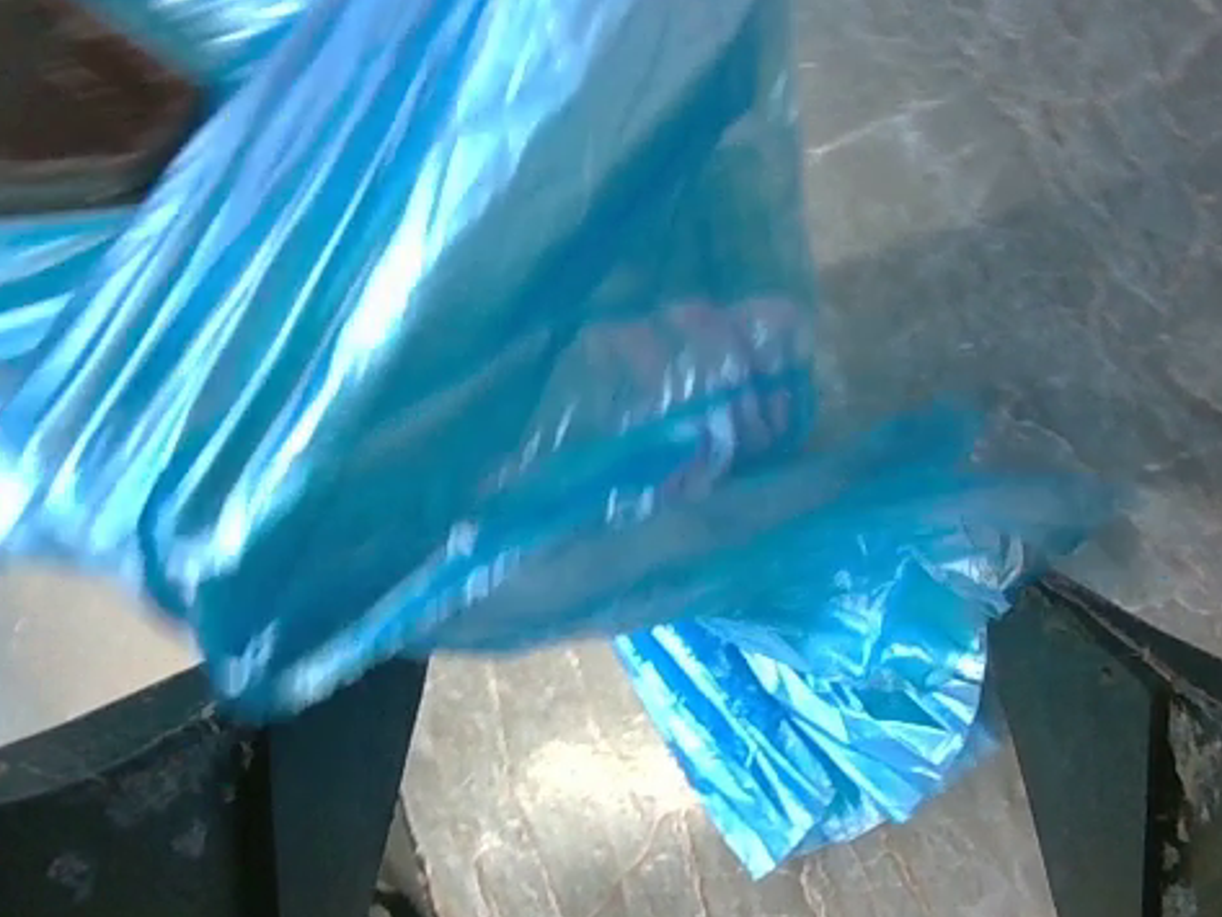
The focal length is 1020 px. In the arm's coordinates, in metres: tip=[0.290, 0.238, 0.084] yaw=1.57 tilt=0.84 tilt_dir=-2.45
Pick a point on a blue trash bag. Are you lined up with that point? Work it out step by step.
Blue trash bag: pixel (257, 412)
Going straight down, the gripper lands at: (916, 460)
Error right in the image ≈ 0.002 m
Error up in the image ≈ 0.038 m
Image right, in the arm's axes = (cos(yaw), sin(yaw)) = (cos(1.57), sin(1.57)) = (0.001, 1.000)
Image up, in the arm's axes = (-sin(yaw), cos(yaw)) = (-1.000, 0.001)
Move = error right · image right + error up · image up = 0.002 · (0.001, 1.000) + 0.038 · (-1.000, 0.001) = (-0.038, 0.002) m
Target = tip + move = (0.290, 0.238) + (-0.038, 0.002) = (0.252, 0.240) m
Distance to move = √((-0.038)² + 0.002²) = 0.038 m
Lined up (within 0.02 m)? 0.038 ≥ 0.02, so no
